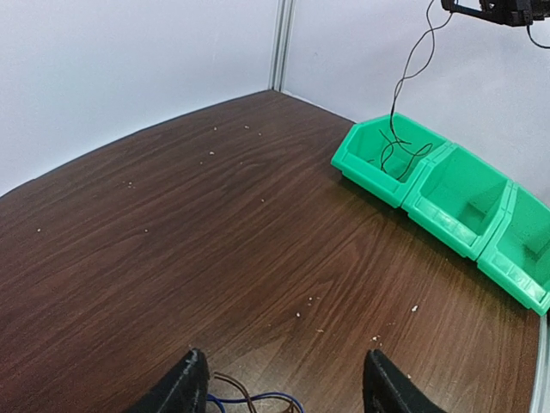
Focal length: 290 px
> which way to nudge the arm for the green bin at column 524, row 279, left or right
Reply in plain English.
Relative to the gripper, the green bin at column 524, row 279 is on the right.
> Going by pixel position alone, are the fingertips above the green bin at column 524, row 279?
No.
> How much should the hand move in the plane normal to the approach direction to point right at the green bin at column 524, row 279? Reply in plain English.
The alignment correction needed for the green bin at column 524, row 279 in the tool frame is 28.8 centimeters to the right and 8.9 centimeters down.
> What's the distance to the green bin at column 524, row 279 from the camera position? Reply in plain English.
In this image, the depth of the green bin at column 524, row 279 is roughly 25.7 centimeters.
